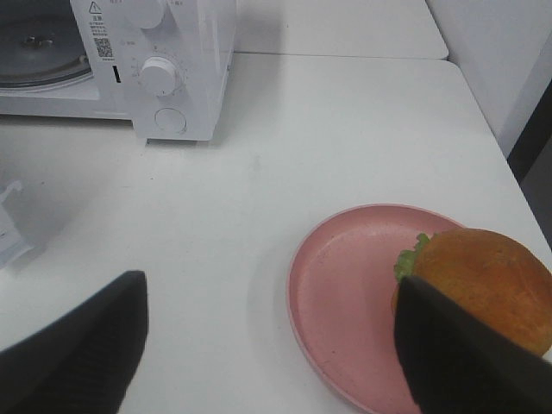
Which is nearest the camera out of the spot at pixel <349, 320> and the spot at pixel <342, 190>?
The spot at pixel <349, 320> is the nearer one.

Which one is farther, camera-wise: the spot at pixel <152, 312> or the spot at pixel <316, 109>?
I think the spot at pixel <316, 109>.

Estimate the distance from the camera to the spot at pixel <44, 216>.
It's roughly 44.3 cm from the lens.

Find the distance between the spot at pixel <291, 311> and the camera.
Somewhere near 35.0 cm.

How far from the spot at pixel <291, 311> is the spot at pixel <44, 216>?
My estimate is 27.5 cm.

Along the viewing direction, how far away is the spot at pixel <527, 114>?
About 52.3 cm.

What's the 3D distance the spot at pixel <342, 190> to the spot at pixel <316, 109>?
~14.9 cm

